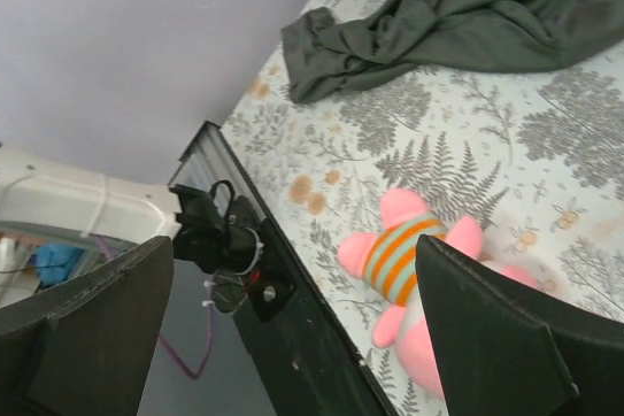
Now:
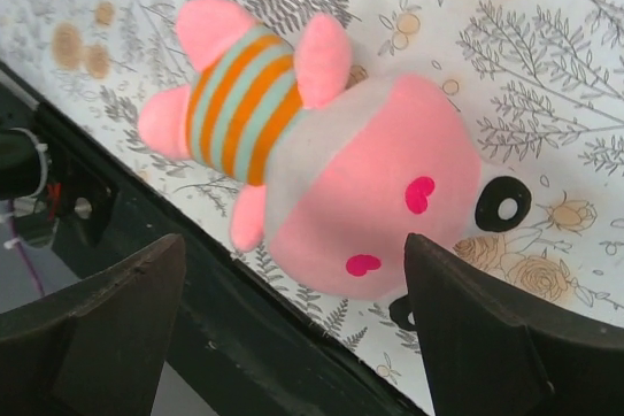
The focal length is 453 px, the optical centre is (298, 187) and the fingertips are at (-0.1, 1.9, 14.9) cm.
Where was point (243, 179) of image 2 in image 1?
[392, 300]
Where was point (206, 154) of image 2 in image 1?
[374, 278]
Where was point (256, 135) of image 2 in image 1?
[409, 274]
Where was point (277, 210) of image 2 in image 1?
[409, 320]
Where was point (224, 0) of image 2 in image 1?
[412, 191]
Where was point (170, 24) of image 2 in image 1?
[372, 195]
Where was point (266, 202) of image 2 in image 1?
[403, 318]
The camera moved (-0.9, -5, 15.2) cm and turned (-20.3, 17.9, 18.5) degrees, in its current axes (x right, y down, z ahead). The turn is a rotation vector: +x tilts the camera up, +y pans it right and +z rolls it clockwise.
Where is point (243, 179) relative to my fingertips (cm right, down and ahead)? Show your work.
In image 1: (392, 300)
Lens distortion: small
With the camera's turn undone = (392, 300) rotated by (20.3, -17.9, -18.5) degrees = (254, 126)
Parallax in y = 126 - 179 = -53 px
Pixels from centre = 126 - 187 = -61 px
Depth = (focal length * move down - pixels from centre * move ahead) / parallax = (453 * (-5) - (-61) * 15.2) / (-53) = (-2265 - (-927.2)) / (-53) = -1337.8 / (-53) = 25.2 cm
Right of the camera = (x - centre x) * depth / focal length = (243 - 298) * 25.2 / 453 = -3.1 cm
Down from the camera = (y - centre y) * depth / focal length = (179 - 187) * 25.2 / 453 = -0.4 cm
Offset = (right, down, depth) - fingertips = (-3.1, -0.4, 25.2) - (-0.1, 1.9, 14.9) = (-3.0, -2.3, 10.3) cm
If I closed now, would that point be between the fingertips? no
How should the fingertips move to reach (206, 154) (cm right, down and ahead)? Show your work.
In image 1: (374, 278)
Lens distortion: small
With the camera's turn undone = (374, 278) rotated by (20.3, -17.9, -18.5) degrees = (231, 112)
Parallax in y = 112 - 154 = -42 px
Pixels from centre = 112 - 187 = -75 px
Depth = (focal length * move down - pixels from centre * move ahead) / parallax = (453 * (-5) - (-75) * 15.2) / (-42) = (-2265 - (-1140)) / (-42) = -1125 / (-42) = 26.8 cm
Right of the camera = (x - centre x) * depth / focal length = (206 - 298) * 26.8 / 453 = -5.4 cm
Down from the camera = (y - centre y) * depth / focal length = (154 - 187) * 26.8 / 453 = -2.0 cm
Offset = (right, down, depth) - fingertips = (-5.4, -2.0, 26.8) - (-0.1, 1.9, 14.9) = (-5.3, -3.9, 11.9) cm
If I closed now, would that point be between the fingertips? no
